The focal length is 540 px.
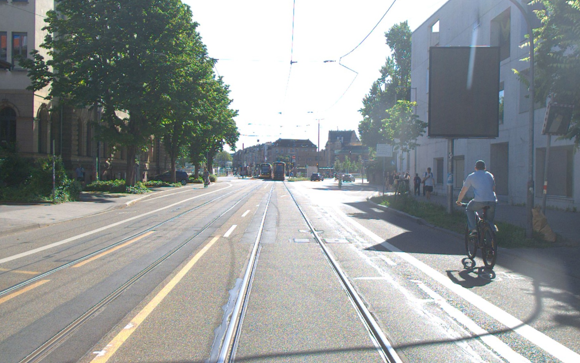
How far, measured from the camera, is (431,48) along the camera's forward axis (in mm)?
19060

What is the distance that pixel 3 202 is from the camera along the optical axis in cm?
2454

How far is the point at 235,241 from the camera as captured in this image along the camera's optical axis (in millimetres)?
12487

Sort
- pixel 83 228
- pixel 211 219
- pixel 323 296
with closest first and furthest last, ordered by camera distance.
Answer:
pixel 323 296 → pixel 83 228 → pixel 211 219

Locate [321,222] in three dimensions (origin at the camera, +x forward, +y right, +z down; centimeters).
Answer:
(1764, 104, 126)

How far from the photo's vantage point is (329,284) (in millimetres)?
7666

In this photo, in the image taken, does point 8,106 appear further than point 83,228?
Yes

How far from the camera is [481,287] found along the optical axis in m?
7.65

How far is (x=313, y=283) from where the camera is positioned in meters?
7.76

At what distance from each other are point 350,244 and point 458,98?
921 centimetres

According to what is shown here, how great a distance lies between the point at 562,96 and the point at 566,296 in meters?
8.74

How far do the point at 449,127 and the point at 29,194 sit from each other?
18.7 m

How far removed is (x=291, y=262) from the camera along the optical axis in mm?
9591

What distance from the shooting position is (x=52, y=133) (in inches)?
1634

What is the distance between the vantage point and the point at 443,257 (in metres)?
10.5

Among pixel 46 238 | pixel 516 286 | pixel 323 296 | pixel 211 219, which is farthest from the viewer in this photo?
pixel 211 219

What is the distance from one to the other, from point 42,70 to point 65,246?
26330mm

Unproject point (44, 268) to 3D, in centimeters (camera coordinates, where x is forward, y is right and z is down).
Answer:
(884, -396, 133)

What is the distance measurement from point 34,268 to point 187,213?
37.5 feet

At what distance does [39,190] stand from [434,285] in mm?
22616

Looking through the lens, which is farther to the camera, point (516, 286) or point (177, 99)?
point (177, 99)

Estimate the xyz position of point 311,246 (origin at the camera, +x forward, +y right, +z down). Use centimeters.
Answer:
(1179, 47, 134)

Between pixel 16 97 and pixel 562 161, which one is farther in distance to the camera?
pixel 16 97
